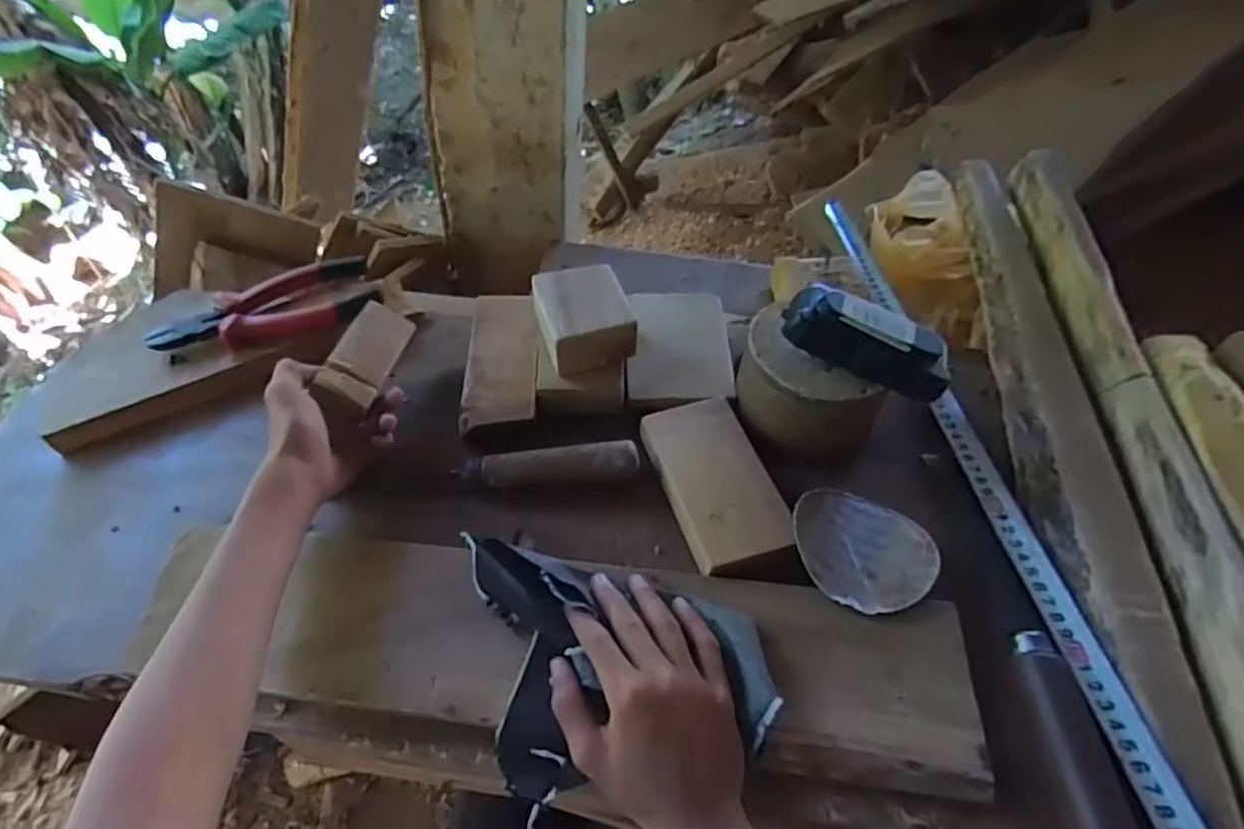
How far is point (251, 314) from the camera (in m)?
0.540
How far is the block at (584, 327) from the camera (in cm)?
49.3
